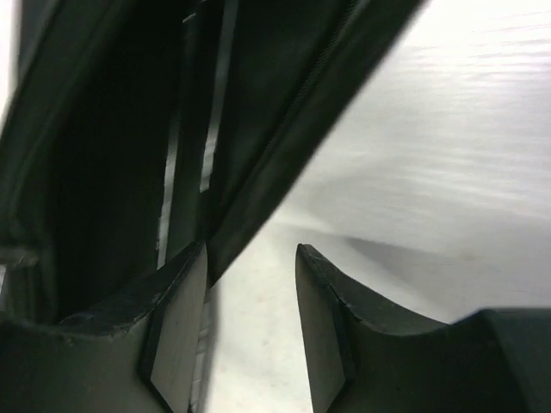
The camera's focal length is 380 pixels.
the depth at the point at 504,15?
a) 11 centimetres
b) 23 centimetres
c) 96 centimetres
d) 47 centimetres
a
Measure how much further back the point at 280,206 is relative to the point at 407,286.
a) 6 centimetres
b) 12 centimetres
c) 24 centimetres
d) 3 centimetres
d
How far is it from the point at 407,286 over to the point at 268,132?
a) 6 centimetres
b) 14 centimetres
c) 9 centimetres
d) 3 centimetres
c
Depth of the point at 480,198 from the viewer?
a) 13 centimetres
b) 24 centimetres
a
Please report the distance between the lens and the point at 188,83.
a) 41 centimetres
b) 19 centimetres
b
